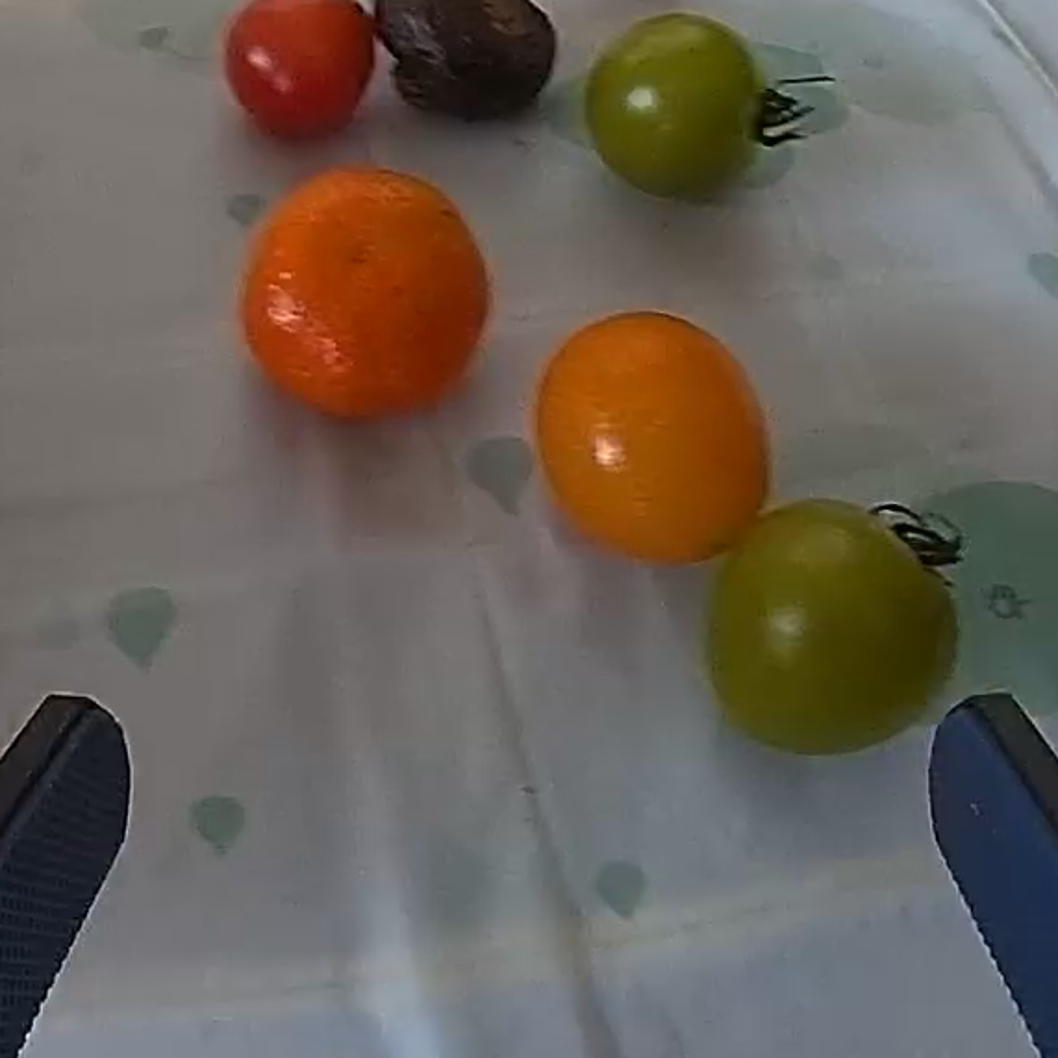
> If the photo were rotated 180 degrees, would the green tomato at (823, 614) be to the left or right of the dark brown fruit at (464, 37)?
Left.
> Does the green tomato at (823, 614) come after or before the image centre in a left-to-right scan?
After.
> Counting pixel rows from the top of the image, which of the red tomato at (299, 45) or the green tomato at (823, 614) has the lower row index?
The red tomato.
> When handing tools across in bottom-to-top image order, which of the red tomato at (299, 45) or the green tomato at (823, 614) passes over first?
The green tomato.
